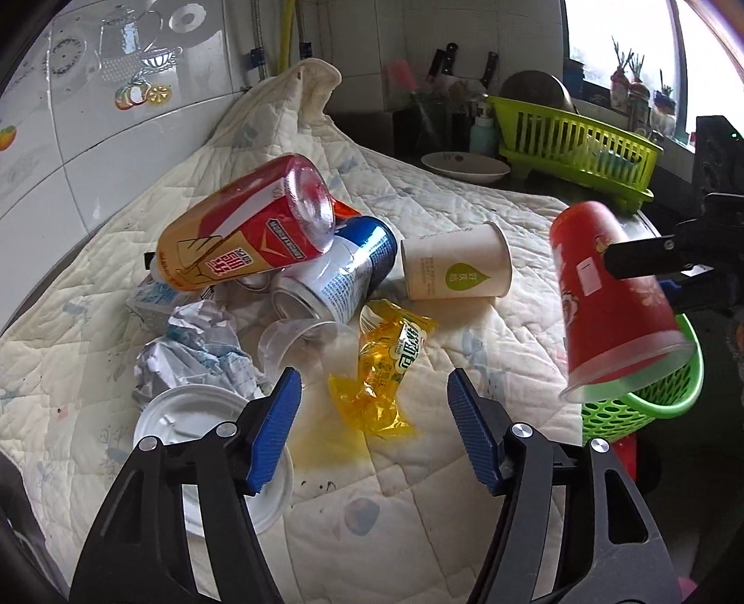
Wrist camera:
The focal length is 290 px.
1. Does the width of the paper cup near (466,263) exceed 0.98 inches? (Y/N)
Y
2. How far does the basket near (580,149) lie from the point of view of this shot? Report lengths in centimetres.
It's roughly 41.5 centimetres from the lens.
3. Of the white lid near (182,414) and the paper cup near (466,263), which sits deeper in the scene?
The paper cup is farther.
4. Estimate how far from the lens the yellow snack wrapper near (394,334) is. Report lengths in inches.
About 6.2 inches.
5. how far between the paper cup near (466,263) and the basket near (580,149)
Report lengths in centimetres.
roughly 49.3 centimetres
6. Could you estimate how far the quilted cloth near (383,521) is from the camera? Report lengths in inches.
I'd say 4.9 inches.
